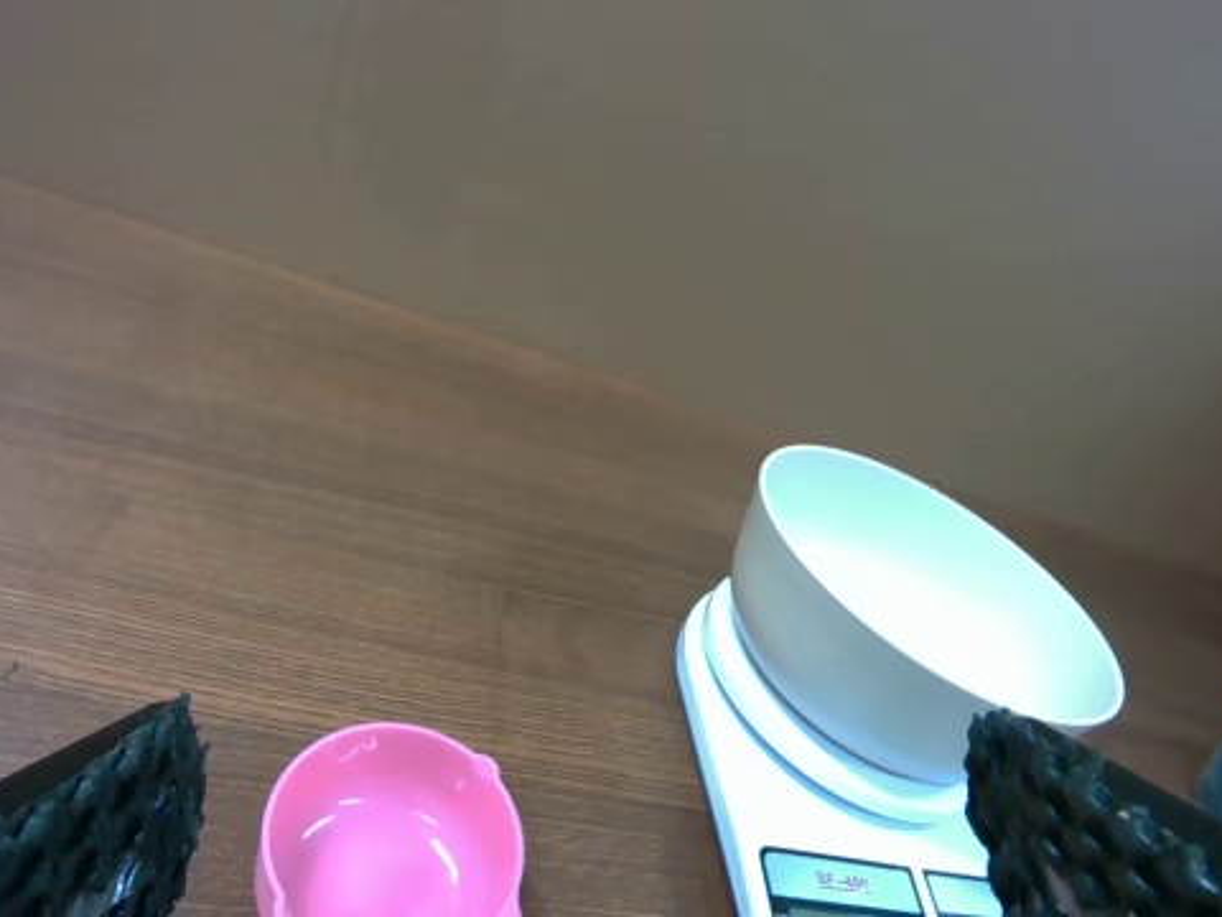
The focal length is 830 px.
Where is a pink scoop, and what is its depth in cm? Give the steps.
Pixel: (390, 841)
Edge pixels: (263, 820), (518, 820)
Span in pixels = 518 - 263 = 255 px
Actual span ≈ 7.2 cm
Distance from the camera = focal length · actual span / span in pixels = 830 · 7.2 / 255 = 23.4 cm
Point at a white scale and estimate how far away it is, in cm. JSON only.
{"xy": [849, 841], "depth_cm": 30.9}
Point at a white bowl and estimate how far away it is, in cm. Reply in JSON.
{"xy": [917, 615], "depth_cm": 41.4}
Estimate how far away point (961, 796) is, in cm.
32.7
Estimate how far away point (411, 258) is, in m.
0.583
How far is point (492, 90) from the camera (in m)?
0.531
